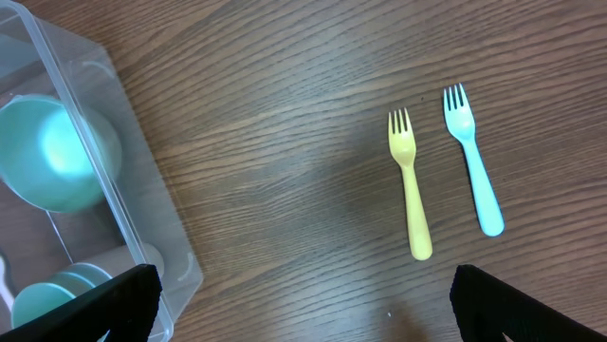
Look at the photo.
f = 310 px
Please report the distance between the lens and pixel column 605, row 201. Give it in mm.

300 millimeters

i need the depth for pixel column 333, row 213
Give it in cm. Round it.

34 centimeters

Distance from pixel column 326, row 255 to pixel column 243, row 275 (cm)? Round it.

10 centimeters

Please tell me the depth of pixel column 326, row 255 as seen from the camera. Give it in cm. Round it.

34 centimeters

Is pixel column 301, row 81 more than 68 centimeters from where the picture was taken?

No

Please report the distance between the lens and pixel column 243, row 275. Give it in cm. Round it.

36 centimeters

